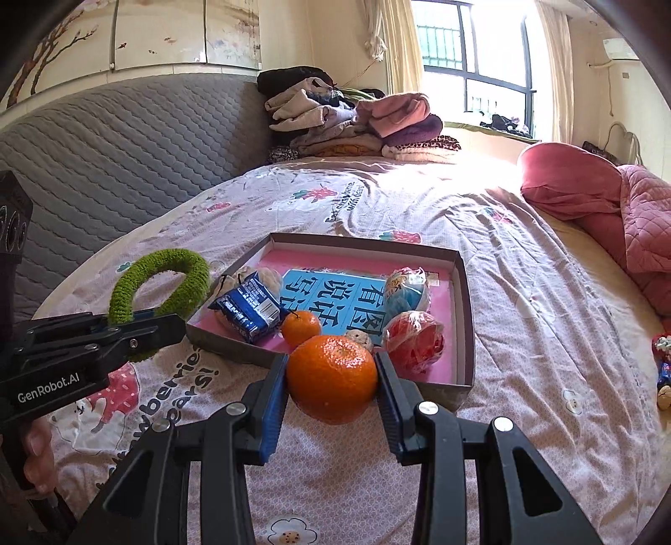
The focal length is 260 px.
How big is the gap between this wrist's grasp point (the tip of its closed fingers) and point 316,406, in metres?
0.036

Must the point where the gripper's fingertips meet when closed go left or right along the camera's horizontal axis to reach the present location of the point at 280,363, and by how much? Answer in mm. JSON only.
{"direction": "left", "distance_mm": 24}

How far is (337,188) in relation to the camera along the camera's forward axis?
2.125 ft

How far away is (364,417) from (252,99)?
4.977 feet

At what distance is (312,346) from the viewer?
10.7cm

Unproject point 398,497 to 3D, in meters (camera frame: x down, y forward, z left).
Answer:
(0.141, 0.132, -0.045)

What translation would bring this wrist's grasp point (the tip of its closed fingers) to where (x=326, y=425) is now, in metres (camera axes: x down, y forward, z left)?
(0.067, 0.055, 0.007)

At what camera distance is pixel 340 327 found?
0.273 metres

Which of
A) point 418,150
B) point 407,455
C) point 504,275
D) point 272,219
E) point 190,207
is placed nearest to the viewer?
point 407,455

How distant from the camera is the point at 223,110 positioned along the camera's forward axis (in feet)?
2.932

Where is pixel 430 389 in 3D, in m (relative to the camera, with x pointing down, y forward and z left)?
(0.074, 0.177, -0.075)

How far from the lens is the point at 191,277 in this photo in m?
0.151

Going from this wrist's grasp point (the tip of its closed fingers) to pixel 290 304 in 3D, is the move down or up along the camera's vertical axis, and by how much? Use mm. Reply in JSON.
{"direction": "up", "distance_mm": 23}

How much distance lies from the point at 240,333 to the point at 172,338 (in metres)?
0.127

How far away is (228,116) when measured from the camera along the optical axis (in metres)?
0.928

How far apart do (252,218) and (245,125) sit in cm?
88.0

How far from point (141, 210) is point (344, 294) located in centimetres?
76.3

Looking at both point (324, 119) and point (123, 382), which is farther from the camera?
point (324, 119)

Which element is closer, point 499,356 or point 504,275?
point 499,356

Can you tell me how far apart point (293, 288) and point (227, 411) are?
265mm

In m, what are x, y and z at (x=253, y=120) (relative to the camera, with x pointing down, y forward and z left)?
(-0.905, 1.076, 0.417)

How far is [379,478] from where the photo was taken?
0.146 metres

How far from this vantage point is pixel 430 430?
69 mm

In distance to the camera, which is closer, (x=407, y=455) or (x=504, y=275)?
(x=407, y=455)

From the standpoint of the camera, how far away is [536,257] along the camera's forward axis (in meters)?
0.357

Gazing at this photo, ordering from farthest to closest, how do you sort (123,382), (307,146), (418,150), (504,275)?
1. (307,146)
2. (418,150)
3. (504,275)
4. (123,382)

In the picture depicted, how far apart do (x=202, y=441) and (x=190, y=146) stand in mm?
1081
